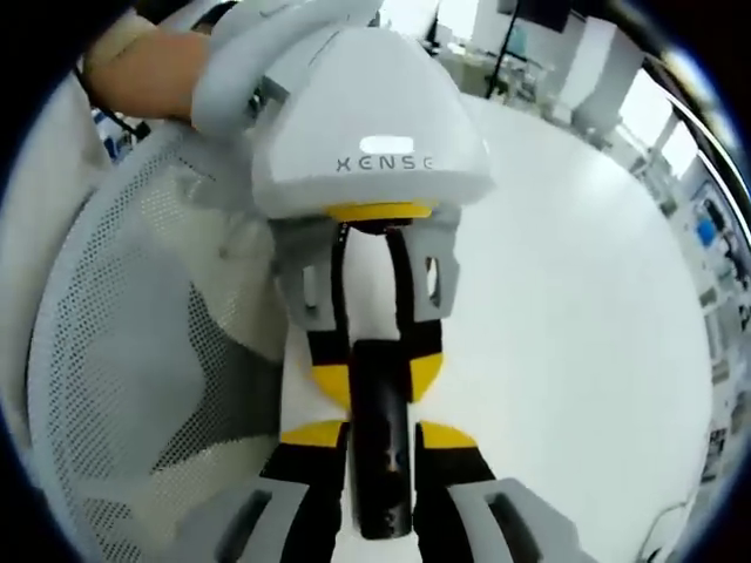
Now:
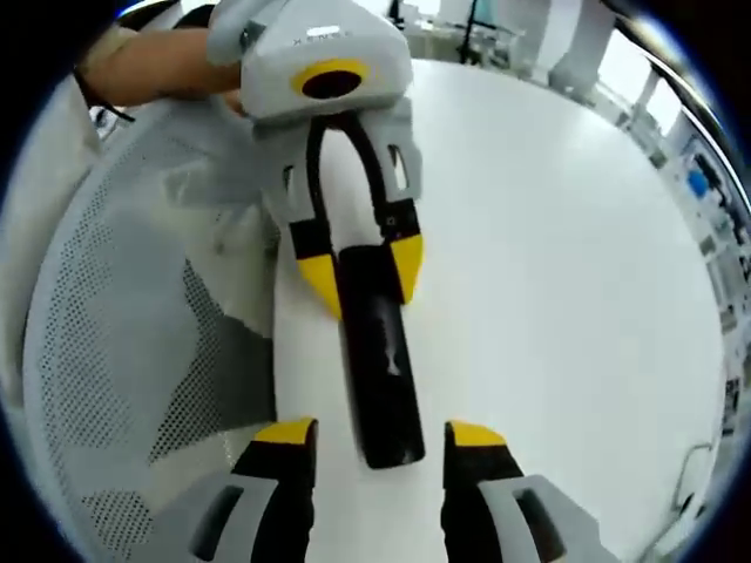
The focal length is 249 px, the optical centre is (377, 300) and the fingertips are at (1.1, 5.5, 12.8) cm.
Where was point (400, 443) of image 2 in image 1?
[391, 514]
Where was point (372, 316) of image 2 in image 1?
[381, 415]
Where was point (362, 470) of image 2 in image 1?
[357, 538]
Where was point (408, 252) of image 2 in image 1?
[426, 367]
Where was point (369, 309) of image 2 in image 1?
[378, 410]
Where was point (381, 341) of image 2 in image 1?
[386, 442]
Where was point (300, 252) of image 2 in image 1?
[316, 358]
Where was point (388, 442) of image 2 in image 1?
[382, 517]
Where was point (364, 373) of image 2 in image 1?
[368, 465]
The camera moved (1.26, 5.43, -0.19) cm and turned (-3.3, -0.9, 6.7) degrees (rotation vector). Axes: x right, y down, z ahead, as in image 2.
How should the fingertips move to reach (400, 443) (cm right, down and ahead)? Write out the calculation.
Same point in image 1: (391, 514)
Lens distortion: too large to triangulate
Depth by eye ≈ 13.7 cm
Right of the camera ≈ 1.5 cm
Down from the camera ≈ 9.0 cm
Offset = (right, down, depth) − fingertips = (1.5, 9.0, 13.7) − (1.1, 5.5, 12.8) = (0.4, 3.5, 0.9) cm
Would closing now pinch that exact spot? no
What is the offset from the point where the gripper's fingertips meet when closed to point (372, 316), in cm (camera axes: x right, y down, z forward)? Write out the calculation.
Same point in image 1: (381, 415)
Lens distortion: too large to triangulate
Depth by eye ≈ 16.3 cm
Right of the camera = (x − centre x) × depth / focal length = (372 − 377) × 16.3 / 249 = -0.3 cm
Down from the camera = (y − centre y) × depth / focal length = (316 − 300) × 16.3 / 249 = 1.0 cm
Offset = (right, down, depth) − fingertips = (-0.3, 1.0, 16.3) − (1.1, 5.5, 12.8) = (-1.4, -4.5, 3.5) cm
Would closing now pinch that exact spot? no
